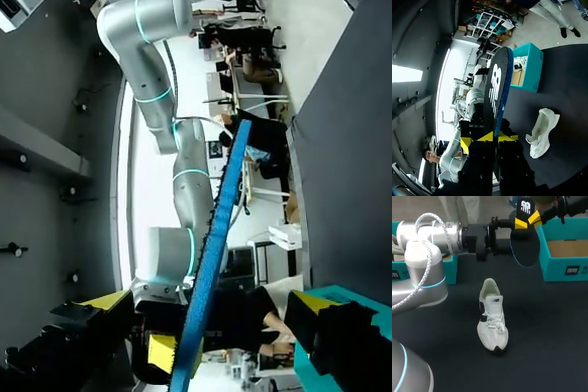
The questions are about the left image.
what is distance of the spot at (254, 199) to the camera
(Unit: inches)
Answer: Around 117.9 in.
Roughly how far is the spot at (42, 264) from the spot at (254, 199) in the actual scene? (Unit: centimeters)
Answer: Around 306.3 cm.
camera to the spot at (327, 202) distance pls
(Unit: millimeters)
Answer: Around 594 mm.
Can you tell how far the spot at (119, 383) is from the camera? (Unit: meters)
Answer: Around 2.422 m.
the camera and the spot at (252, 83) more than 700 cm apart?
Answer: No.
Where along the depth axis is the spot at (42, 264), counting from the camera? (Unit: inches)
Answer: Around 83.7 in.
